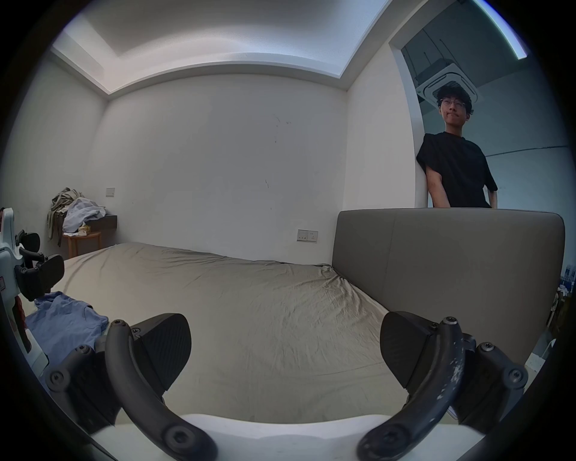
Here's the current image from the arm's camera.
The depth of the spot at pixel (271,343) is 18in.
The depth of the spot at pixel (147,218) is 50in.
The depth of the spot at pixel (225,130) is 51in.
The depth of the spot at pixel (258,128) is 52in.
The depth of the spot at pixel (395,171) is 31in.
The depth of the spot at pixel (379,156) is 37in.
